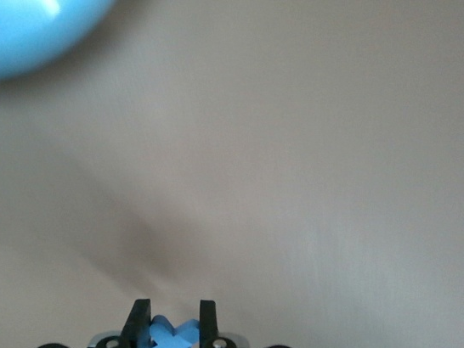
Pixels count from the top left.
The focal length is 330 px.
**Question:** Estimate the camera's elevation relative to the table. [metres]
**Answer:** It's 0.198m up.

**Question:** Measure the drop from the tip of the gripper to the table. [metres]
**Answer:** I'd estimate 0.043m.

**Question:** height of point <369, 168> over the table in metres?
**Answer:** It's 0.000m up.

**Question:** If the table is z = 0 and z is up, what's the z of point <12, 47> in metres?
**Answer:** Its height is 0.020m.

